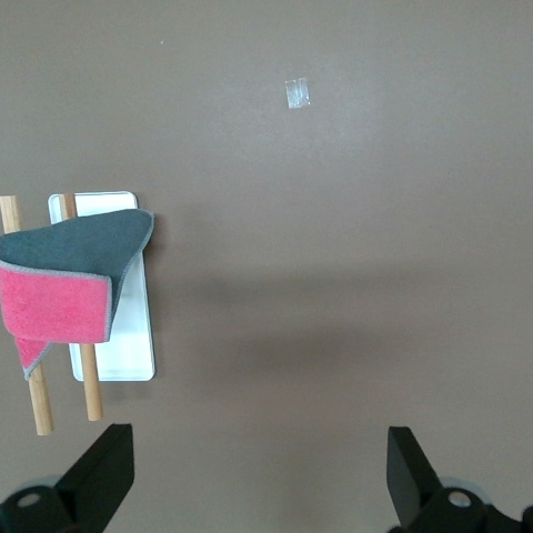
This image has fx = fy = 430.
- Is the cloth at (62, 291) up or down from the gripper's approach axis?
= up
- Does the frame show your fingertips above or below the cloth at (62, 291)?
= below
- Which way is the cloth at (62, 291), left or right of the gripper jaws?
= left
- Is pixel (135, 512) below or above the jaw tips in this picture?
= below
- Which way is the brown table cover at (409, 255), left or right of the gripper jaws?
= right
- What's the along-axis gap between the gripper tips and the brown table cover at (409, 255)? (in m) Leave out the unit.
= 0.352
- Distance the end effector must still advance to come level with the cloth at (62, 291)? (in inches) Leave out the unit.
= 9.6
